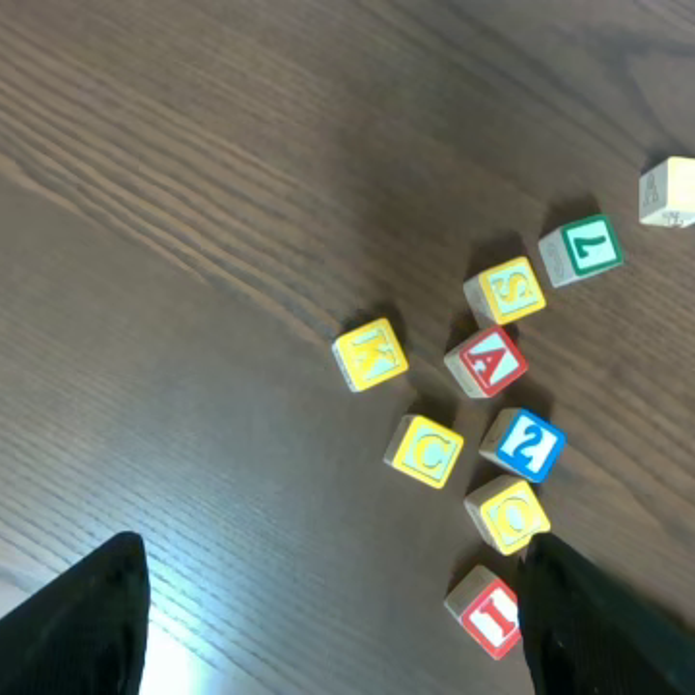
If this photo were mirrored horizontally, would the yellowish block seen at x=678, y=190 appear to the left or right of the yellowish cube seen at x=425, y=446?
Left.
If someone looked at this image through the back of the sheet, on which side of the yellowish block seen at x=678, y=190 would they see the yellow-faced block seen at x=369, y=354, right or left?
Right.
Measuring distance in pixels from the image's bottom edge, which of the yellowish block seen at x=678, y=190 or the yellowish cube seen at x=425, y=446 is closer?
The yellowish cube.
